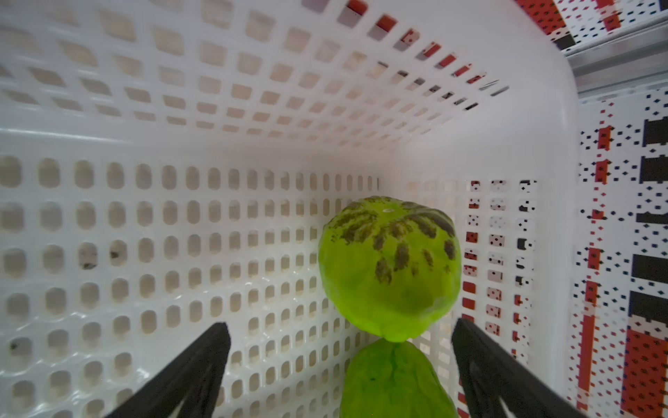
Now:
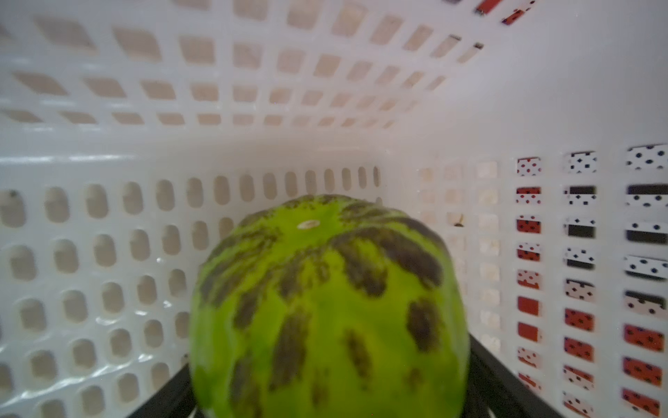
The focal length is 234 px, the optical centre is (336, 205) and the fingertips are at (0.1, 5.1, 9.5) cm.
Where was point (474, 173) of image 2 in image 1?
[443, 187]
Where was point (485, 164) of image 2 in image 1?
[449, 182]
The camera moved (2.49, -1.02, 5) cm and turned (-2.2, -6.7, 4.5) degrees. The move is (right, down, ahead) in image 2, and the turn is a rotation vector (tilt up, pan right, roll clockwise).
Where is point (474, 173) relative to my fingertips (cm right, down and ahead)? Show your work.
Same point in image 1: (443, 187)
Lens distortion: small
With the camera's turn undone = (443, 187) rotated by (2.2, 6.7, -4.5) degrees = (476, 166)
Disparity in y = 166 - 173 = -7 px, too small to triangulate
Estimated depth: about 10.5 cm
Right of the camera = (x - centre x) * depth / focal length = (474 - 336) * 10.5 / 234 = 6.2 cm
Down from the camera = (y - centre y) * depth / focal length = (173 - 205) * 10.5 / 234 = -1.4 cm
From the fingertips = (right, down, depth) - fingertips = (6.2, -1.4, 10.5) - (0.1, 5.1, 9.5) = (6.1, -6.5, 1.0) cm
Between the fingers? no
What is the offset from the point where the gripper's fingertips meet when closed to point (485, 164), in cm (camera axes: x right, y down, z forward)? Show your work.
Same point in image 1: (449, 182)
Lens distortion: small
With the camera's turn undone = (449, 182) rotated by (2.2, 6.7, -4.5) degrees = (483, 160)
Disparity in y = 160 - 164 = -4 px, too small to triangulate
Estimated depth: about 10.1 cm
Right of the camera: about 6.4 cm
Down from the camera: about -1.6 cm
From the fingertips = (right, down, depth) - fingertips = (6.4, -1.6, 10.1) - (0.1, 5.1, 9.5) = (6.3, -6.7, 0.6) cm
Between the fingers? no
